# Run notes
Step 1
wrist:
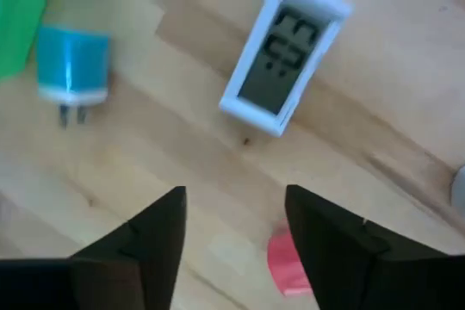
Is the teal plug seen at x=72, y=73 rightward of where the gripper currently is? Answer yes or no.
no
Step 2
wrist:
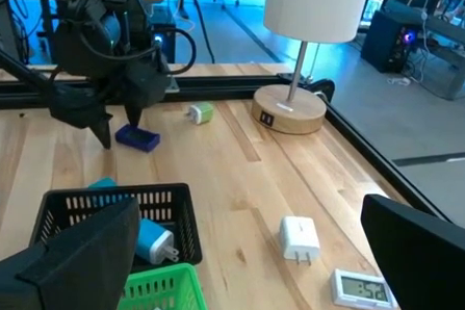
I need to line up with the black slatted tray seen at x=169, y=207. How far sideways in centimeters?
left by 8.1 cm
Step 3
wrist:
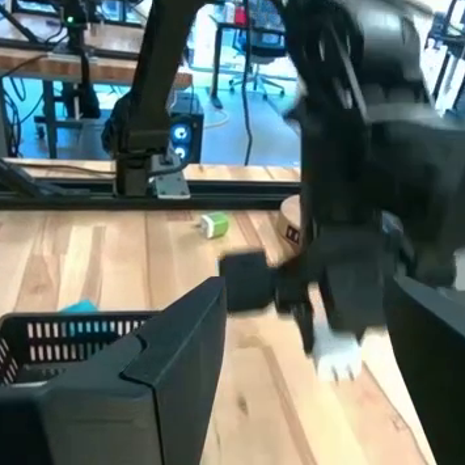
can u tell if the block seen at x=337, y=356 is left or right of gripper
right
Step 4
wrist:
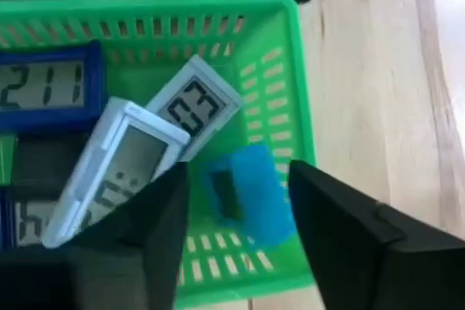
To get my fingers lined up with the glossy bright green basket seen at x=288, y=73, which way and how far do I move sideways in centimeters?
right by 1.9 cm
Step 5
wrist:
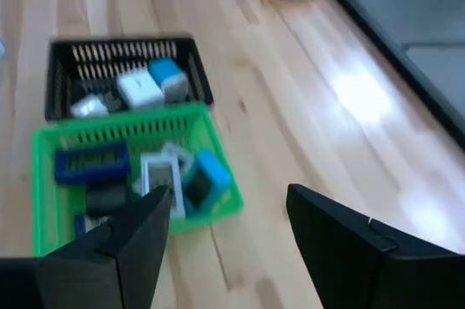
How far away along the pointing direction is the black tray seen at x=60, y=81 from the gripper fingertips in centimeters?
about 19.7 cm
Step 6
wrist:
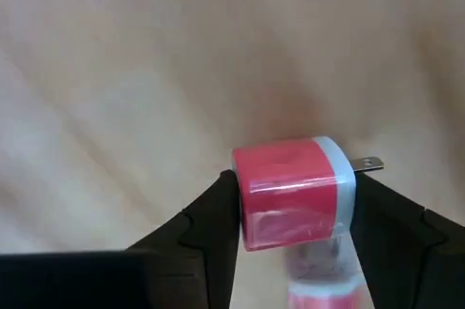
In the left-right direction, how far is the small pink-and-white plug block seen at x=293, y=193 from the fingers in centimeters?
left by 0.4 cm
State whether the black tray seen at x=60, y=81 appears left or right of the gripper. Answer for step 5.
left
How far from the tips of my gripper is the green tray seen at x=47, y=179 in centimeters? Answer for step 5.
about 17.9 cm
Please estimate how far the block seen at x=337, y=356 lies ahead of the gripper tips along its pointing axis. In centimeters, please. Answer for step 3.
about 19.4 cm
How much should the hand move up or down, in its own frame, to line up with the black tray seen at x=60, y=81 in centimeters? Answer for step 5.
up by 2.3 cm
